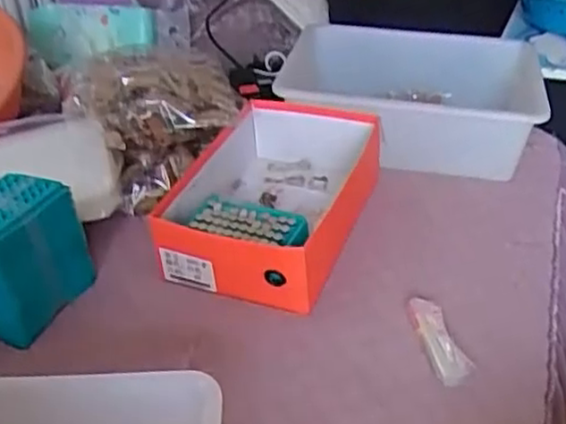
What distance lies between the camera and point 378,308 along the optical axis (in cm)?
76.4

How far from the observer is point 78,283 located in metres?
0.786

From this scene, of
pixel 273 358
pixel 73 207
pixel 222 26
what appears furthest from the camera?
pixel 222 26

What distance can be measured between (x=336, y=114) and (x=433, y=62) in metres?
0.268

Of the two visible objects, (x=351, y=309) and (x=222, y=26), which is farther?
(x=222, y=26)

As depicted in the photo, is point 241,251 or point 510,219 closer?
point 241,251

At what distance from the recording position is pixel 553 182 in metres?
1.036

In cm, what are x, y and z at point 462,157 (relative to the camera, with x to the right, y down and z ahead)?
(24.7, -7.4, 97.1)

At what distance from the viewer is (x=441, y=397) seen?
2.244 ft

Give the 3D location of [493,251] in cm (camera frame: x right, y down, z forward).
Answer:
(25.9, 4.9, 87.3)

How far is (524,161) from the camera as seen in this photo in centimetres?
104.5

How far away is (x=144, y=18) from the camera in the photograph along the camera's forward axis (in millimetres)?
1196

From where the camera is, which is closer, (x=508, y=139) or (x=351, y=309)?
(x=351, y=309)

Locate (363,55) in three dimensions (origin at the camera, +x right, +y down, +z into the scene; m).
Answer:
(0.128, -0.251, 1.123)

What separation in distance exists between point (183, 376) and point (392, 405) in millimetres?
216

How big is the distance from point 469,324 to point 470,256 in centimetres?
11.7

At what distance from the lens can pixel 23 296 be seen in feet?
2.396

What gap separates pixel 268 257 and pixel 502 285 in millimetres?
284

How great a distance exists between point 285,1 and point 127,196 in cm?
63.4

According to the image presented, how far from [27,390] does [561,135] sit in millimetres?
922

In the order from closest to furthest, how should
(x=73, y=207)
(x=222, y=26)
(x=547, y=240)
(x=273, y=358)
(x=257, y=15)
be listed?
(x=273, y=358), (x=73, y=207), (x=547, y=240), (x=222, y=26), (x=257, y=15)

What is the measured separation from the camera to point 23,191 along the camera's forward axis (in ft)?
2.468

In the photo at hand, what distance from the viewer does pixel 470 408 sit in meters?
0.678
